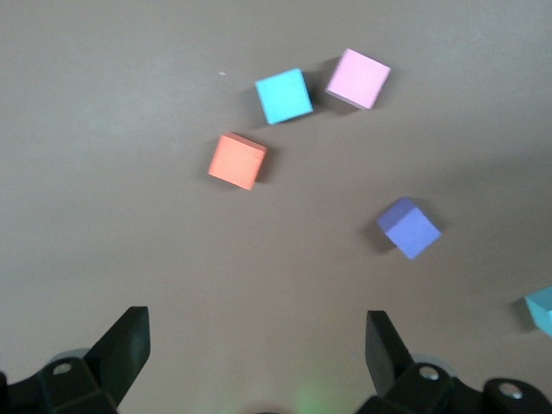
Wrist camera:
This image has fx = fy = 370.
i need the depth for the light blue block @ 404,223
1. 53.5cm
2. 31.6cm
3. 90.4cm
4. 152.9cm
1
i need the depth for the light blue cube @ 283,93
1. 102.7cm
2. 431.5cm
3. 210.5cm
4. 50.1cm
4
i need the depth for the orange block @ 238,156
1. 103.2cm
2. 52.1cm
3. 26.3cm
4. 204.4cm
2
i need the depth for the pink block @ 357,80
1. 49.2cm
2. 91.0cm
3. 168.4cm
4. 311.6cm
1
